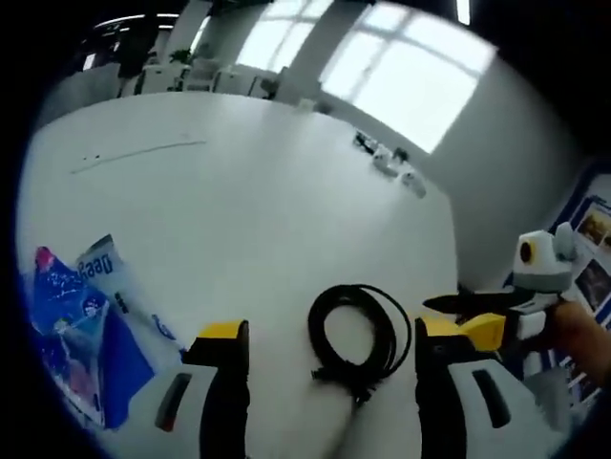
What's the camera depth reading for the spot at [319, 238]?
[A] 4.0 cm
[B] 7.6 cm
[C] 27.2 cm
[D] 14.3 cm
C
Determine whether the spot at [308, 90] is positioned farther from the camera than the spot at [485, 209].
[A] No
[B] Yes
A
Report the depth value at the spot at [274, 356].
[A] 13.9 cm
[B] 22.5 cm
A
What's the z-distance of the spot at [200, 188] from the camera?
[A] 11.6 cm
[B] 5.9 cm
[C] 22.8 cm
C
